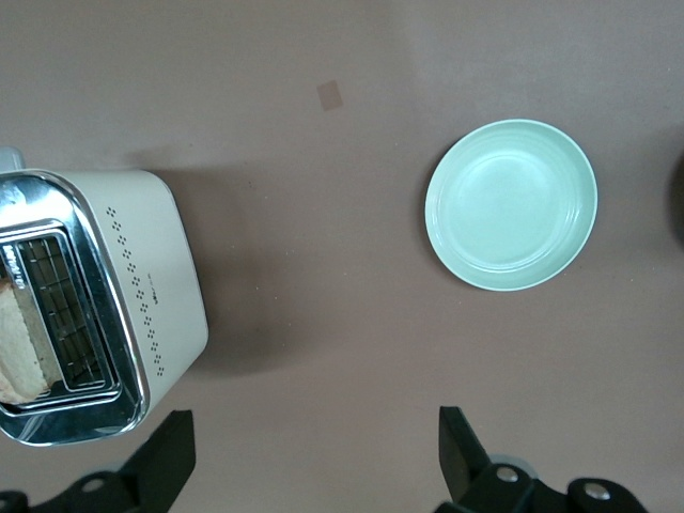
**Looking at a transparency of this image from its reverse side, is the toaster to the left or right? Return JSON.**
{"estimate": "right"}

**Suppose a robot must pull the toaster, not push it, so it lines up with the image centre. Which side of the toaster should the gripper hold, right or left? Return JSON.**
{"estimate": "right"}

